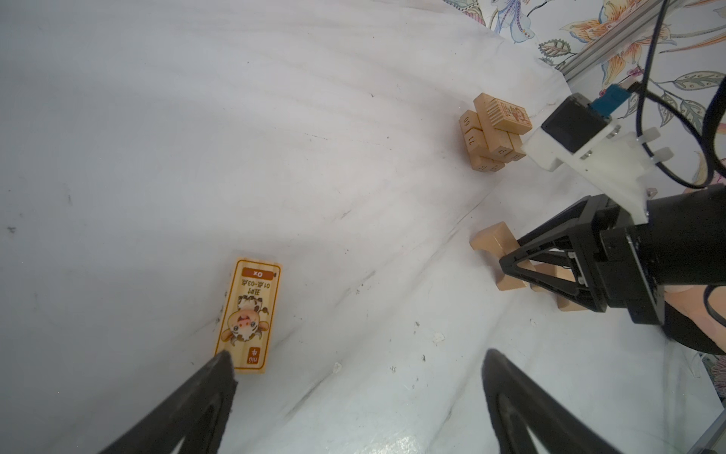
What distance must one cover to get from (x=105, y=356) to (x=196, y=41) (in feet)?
0.722

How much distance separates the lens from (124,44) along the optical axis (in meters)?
0.186

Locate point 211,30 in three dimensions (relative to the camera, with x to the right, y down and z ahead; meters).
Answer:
(-0.130, -0.156, 0.224)

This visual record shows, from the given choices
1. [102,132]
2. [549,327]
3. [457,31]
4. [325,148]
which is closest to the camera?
[102,132]

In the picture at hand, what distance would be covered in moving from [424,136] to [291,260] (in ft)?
0.704

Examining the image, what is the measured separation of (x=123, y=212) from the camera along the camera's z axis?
0.497ft

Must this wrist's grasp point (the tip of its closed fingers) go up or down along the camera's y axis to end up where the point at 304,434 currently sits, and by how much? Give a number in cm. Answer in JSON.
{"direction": "down", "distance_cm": 7.1}

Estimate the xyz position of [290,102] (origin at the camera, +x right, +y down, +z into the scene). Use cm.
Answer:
(-6.4, -10.1, 23.5)

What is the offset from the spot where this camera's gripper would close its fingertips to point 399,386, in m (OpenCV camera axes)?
(0.030, 0.065, 0.096)

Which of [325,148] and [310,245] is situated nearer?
[310,245]

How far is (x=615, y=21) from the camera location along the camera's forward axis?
607 mm

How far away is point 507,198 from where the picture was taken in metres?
0.344

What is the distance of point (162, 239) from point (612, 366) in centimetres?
49.6

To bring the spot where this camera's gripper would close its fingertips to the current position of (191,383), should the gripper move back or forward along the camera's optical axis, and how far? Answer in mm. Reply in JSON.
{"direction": "back", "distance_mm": 17}

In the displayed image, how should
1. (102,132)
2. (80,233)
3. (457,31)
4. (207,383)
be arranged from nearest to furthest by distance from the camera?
(207,383)
(80,233)
(102,132)
(457,31)

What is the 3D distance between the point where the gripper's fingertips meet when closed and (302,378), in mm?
91

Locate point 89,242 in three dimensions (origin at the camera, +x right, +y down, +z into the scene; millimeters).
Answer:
(-149, 12, 140)

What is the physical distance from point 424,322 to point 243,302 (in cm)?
14.7

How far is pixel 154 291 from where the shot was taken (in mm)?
145

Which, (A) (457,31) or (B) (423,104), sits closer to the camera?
(B) (423,104)

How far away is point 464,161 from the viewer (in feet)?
1.077

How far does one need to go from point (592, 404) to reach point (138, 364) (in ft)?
1.369

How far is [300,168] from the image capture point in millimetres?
216

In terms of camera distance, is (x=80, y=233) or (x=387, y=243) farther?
(x=387, y=243)

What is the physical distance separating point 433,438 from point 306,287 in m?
0.141

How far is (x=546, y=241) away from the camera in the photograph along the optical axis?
20.8 cm

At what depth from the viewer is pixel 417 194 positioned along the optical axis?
0.269 meters
